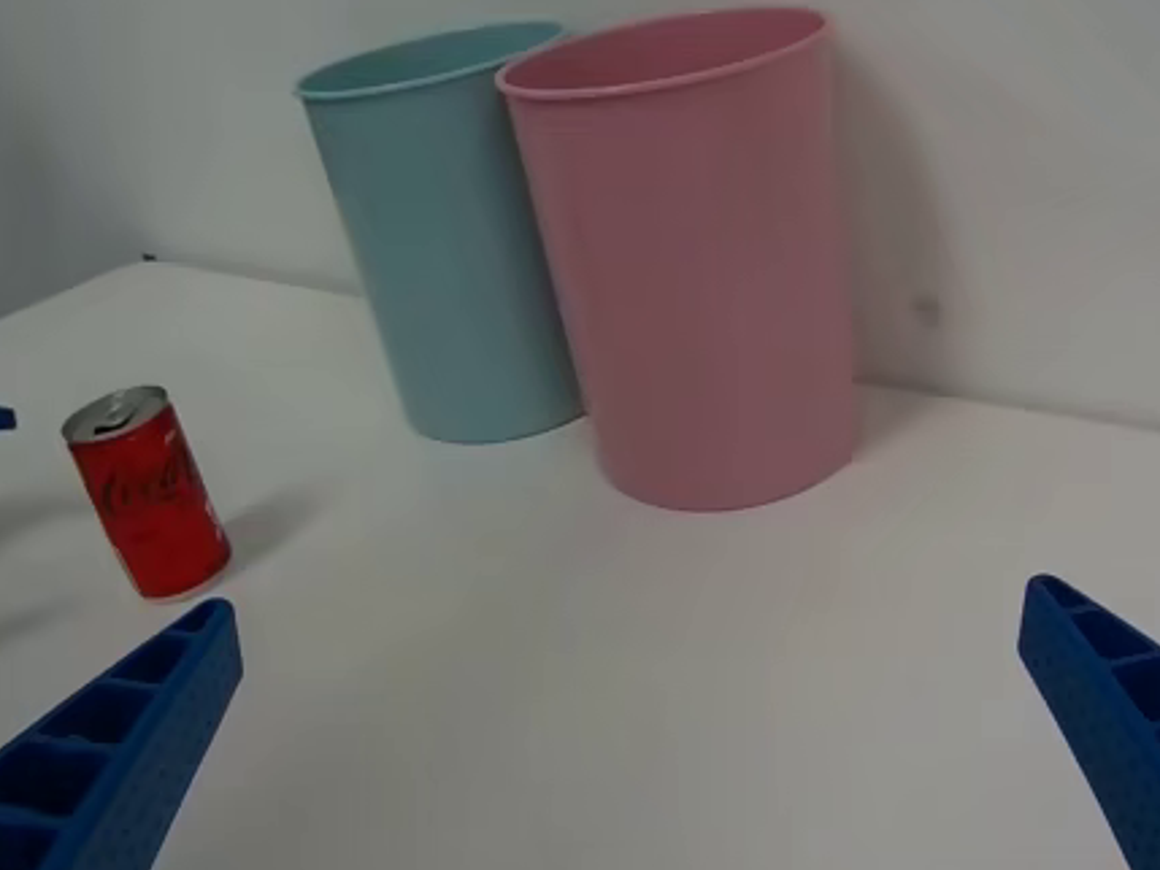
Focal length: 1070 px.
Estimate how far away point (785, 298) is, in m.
0.502
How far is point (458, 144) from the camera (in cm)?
56.3
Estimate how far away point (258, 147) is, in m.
0.920
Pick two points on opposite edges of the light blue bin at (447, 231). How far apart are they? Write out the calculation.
Real size ≈ 26.6 cm
Edge pixels: (424, 39), (497, 440)
Apparent size = √((497 − 424)² + (440 − 39)²) = 408 px
